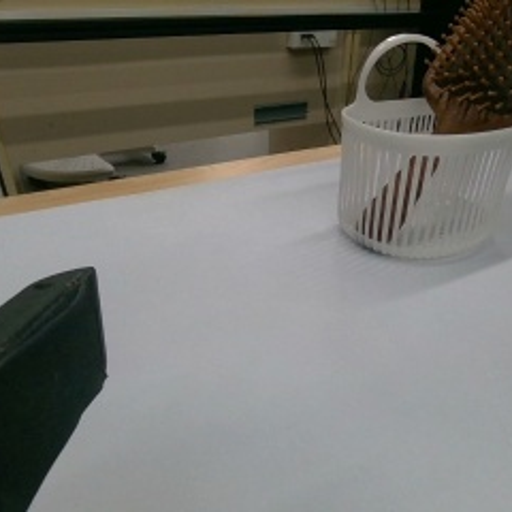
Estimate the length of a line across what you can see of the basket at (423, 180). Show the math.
True size ~ 11.9 cm
Opposite edges: (344, 126), (507, 177)
Apparent size = sqrt((507 - 344)**2 + (177 - 126)**2) = 171 px
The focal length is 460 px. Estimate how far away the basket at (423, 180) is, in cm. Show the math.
Depth = focal length * true size / apparent size = 460 * 11.9 / 171 = 32.0 cm
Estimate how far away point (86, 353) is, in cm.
8.2
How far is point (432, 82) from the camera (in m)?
0.329
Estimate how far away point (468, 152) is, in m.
0.291
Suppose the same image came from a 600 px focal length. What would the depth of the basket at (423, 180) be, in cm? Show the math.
Depth = focal length * true size / apparent size = 600 * 11.9 / 171 = 41.8 cm
